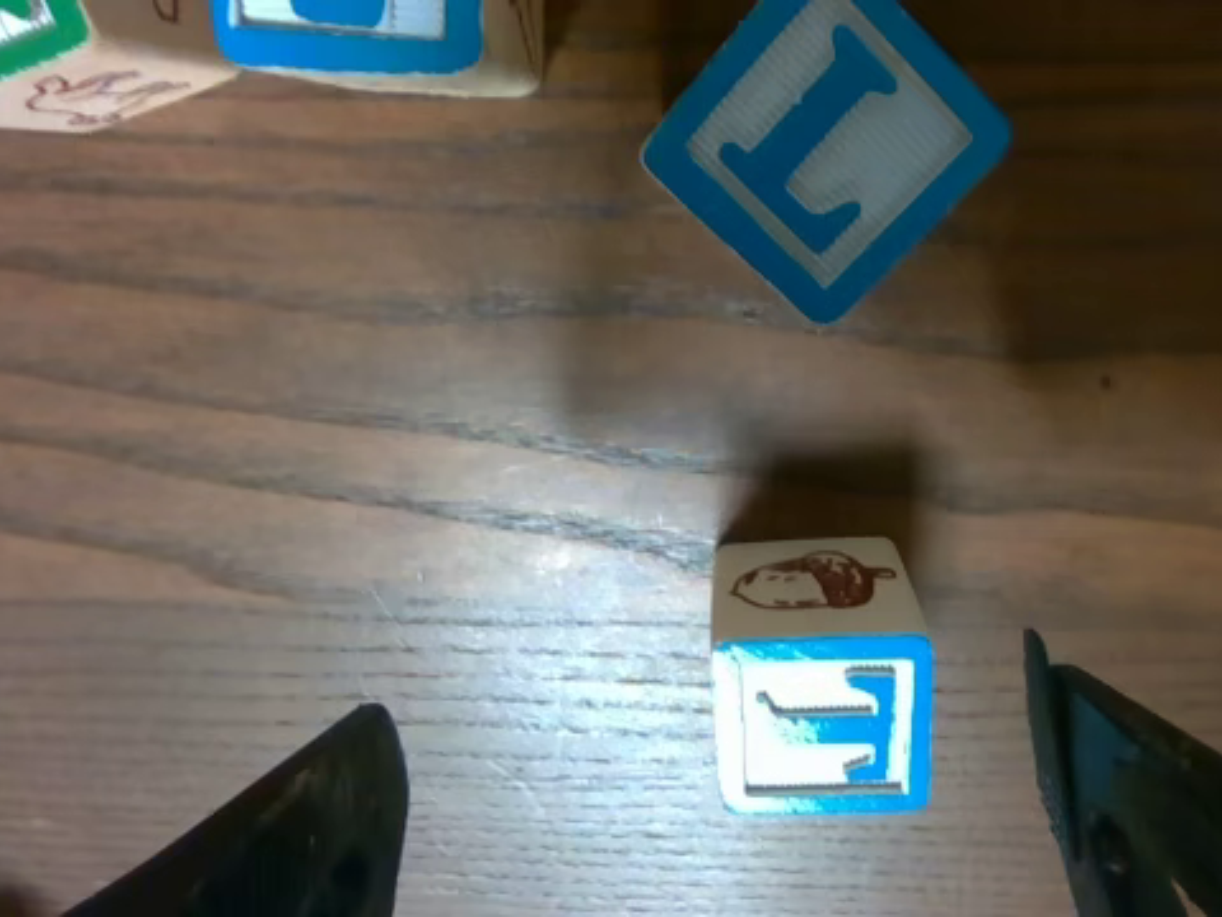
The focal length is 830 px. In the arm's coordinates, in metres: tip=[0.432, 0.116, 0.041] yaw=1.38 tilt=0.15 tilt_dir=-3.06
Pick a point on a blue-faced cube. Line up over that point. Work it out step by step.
Blue-faced cube: at (823, 653)
Going straight down, the gripper lands at: (700, 671)
Error right in the picture: about 0.017 m
Error up in the picture: about 0.004 m
Picture right, in the arm's axes = (cos(yaw), sin(yaw)) = (cos(1.38), sin(1.38)) = (0.190, 0.982)
Picture up, in the arm's axes = (-sin(yaw), cos(yaw)) = (-0.982, 0.190)
Move = error right * picture right + error up * picture up = 0.017 * (0.190, 0.982) + 0.004 * (-0.982, 0.190) = (-0.001, 0.017) m
Target = tip + move = (0.432, 0.116) + (-0.001, 0.017) = (0.431, 0.133) m
Distance to move = sqrt((-0.001)^2 + 0.017^2) = 0.017 m
Lined up to begin with (within 0.02 m)? 0.017 < 0.02, so yes
